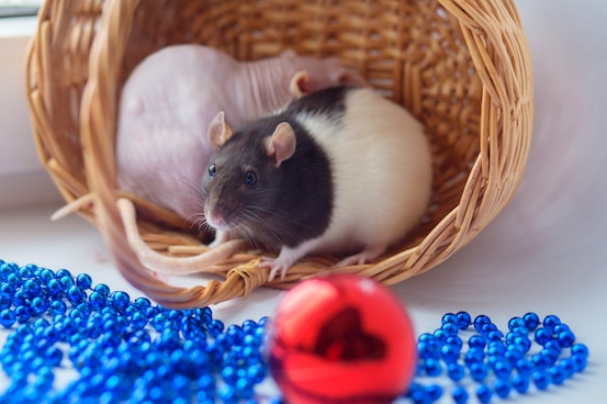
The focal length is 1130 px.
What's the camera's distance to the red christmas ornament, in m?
0.439

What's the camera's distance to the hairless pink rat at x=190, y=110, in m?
0.621

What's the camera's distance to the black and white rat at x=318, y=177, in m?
0.574

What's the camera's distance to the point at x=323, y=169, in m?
0.576

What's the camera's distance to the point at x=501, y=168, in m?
0.524

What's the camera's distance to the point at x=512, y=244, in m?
0.630

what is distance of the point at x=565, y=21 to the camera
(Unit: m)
0.617

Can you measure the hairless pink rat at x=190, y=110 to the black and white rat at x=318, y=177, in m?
0.091

